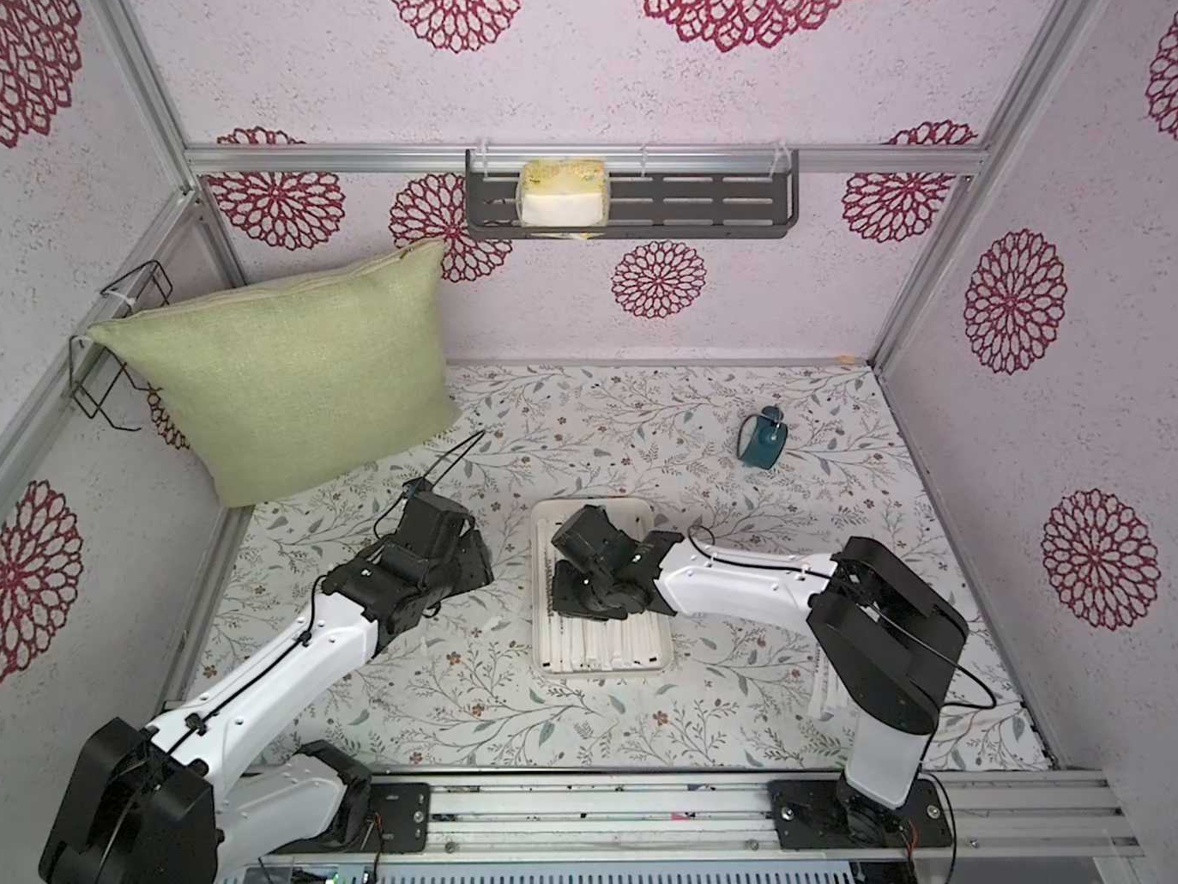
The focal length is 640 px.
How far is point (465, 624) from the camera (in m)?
0.916
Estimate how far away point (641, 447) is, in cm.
112.1
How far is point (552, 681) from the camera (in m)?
0.858
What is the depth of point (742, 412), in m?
1.168
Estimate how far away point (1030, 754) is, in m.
0.804
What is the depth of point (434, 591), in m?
0.679
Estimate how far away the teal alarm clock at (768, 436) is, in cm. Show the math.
Physical size ≈ 10.3 cm
Edges: (759, 466), (777, 406)
Size in pixels = √((777 − 759)² + (466 − 406)²) = 63 px
Depth = focal length × physical size / size in pixels = 640 × 10.3 / 63 = 104.6 cm
